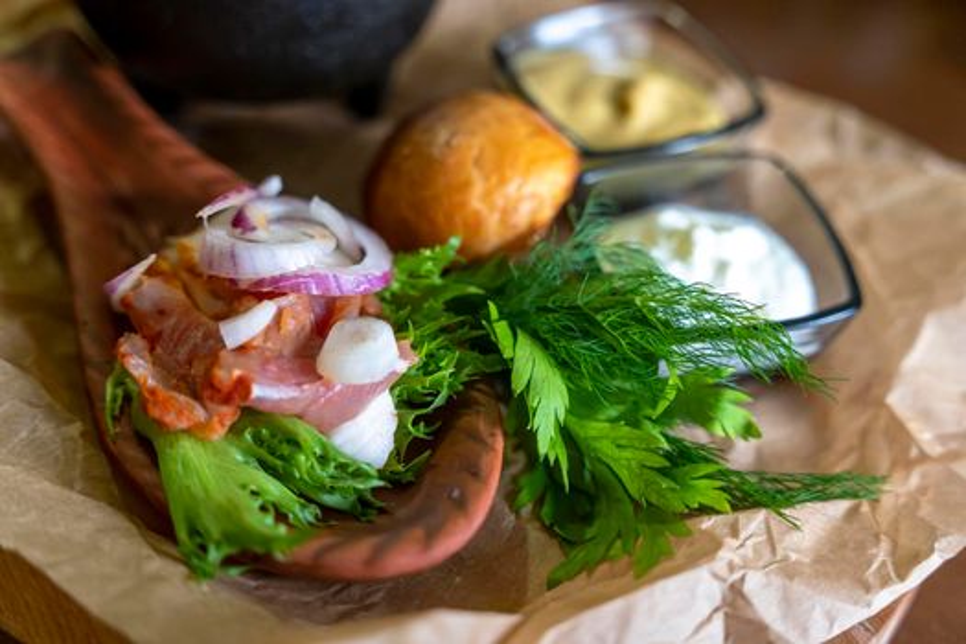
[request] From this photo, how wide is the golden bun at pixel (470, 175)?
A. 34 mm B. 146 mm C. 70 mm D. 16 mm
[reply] C.
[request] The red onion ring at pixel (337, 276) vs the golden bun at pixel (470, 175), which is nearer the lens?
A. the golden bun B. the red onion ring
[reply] B.
